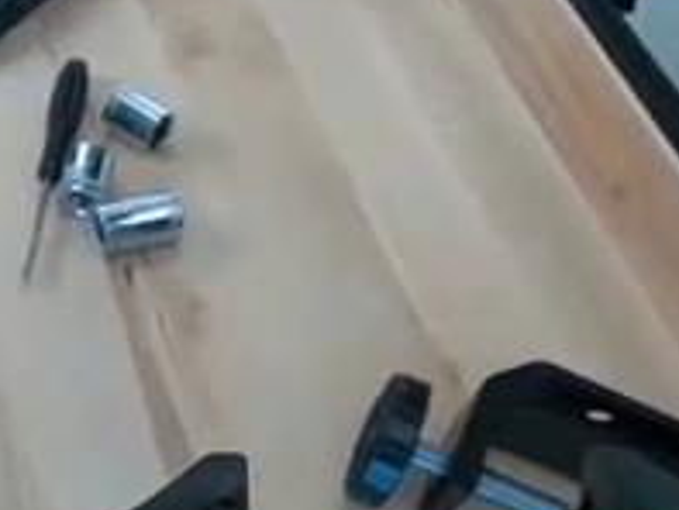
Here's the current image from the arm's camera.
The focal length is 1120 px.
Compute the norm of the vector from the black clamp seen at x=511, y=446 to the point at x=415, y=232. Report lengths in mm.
Best guess: 100 millimeters.

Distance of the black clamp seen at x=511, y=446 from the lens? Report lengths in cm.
Close to 32.8 centimeters.

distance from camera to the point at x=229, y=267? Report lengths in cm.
Approximately 37.5 centimeters.

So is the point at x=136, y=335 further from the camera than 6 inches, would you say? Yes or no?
Yes

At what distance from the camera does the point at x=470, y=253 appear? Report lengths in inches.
It's about 15.7 inches away.

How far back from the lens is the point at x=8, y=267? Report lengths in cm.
The depth is 35.8 centimeters.

